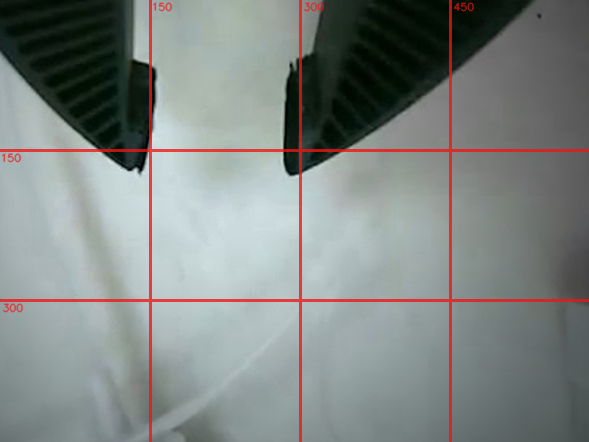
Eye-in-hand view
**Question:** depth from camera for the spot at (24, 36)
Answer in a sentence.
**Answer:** The spot at (24, 36) sits about 9.5 cm away.

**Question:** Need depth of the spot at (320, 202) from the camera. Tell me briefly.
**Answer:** 15.2 cm or so.

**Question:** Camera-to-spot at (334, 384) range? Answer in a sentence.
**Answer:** I'd estimate 15.4 cm.

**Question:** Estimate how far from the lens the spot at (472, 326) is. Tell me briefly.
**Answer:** About 15.9 cm from the camera.

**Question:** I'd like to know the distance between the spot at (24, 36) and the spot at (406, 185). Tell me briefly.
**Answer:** Somewhere around 8.8 cm.

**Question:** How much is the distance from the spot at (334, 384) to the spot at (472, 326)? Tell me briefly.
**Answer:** roughly 3.3 cm

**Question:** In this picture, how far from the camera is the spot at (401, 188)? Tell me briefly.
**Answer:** 15.5 cm, roughly.

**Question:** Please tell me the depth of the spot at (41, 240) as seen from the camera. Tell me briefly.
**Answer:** Somewhere near 14.2 cm.

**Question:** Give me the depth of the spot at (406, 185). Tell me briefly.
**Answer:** About 15.5 cm.

